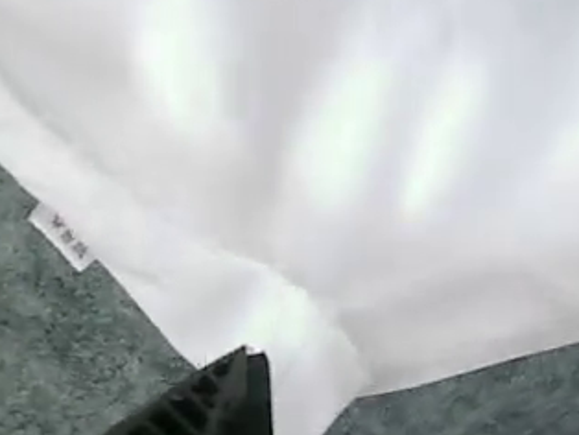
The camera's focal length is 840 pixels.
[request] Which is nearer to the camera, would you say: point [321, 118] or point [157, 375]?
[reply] point [321, 118]
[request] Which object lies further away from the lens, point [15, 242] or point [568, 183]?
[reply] point [15, 242]
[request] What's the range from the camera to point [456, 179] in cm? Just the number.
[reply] 15.8
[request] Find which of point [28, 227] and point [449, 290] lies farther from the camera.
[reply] point [28, 227]
